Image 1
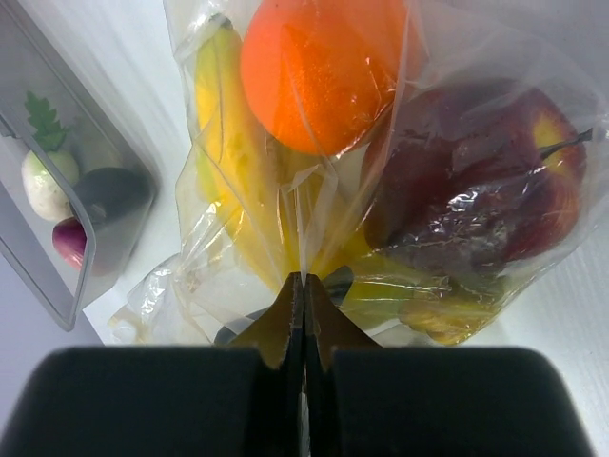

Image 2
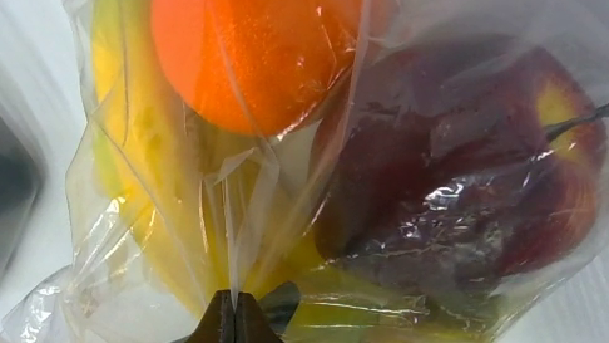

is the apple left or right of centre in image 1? right
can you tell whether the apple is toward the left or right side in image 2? right
